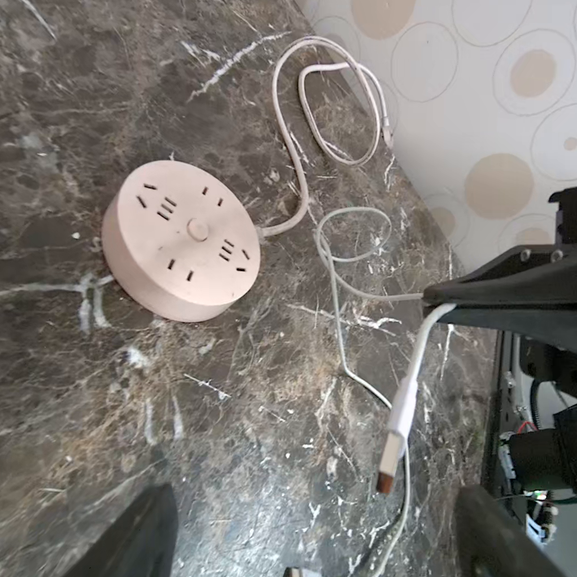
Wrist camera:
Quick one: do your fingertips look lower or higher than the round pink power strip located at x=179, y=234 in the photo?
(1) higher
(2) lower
(2)
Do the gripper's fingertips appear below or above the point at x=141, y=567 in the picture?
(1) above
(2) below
(1)
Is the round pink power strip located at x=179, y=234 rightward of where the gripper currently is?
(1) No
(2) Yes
(1)
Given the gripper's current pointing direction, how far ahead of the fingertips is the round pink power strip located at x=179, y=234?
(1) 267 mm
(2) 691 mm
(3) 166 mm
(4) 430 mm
(3)
